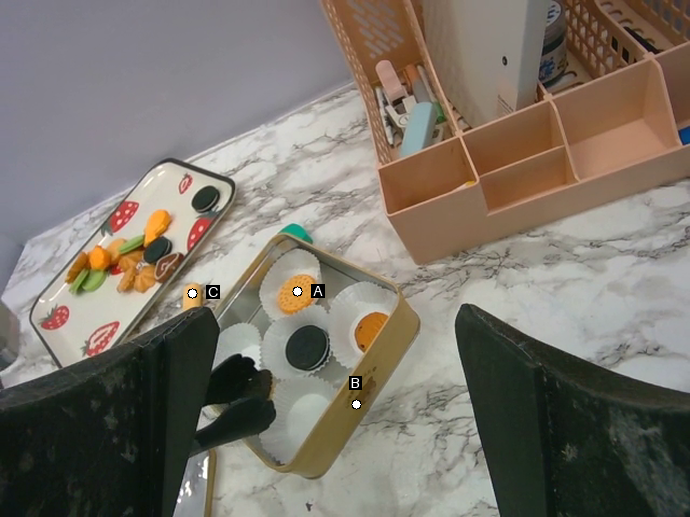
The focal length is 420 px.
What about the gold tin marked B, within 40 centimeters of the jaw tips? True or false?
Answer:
True
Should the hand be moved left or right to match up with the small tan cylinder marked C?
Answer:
left
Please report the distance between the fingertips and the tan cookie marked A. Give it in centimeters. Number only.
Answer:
31.9
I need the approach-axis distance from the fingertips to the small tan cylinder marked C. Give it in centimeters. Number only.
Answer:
23.6
